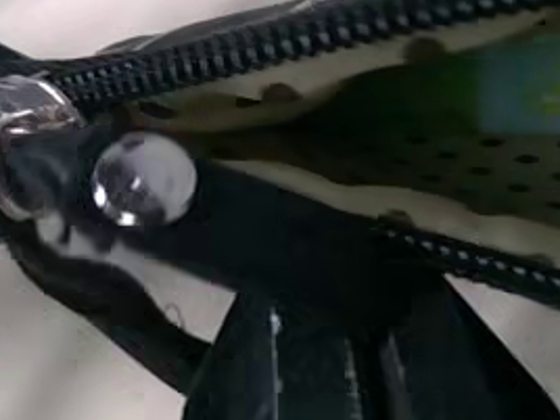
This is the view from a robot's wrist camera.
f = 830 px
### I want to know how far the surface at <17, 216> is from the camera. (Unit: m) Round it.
0.07 m

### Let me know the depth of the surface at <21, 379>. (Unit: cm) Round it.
17 cm

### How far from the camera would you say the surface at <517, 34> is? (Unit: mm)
67 mm

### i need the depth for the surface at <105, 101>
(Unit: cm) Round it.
7 cm

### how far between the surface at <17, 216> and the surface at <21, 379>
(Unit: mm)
108 mm

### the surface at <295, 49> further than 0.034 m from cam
yes

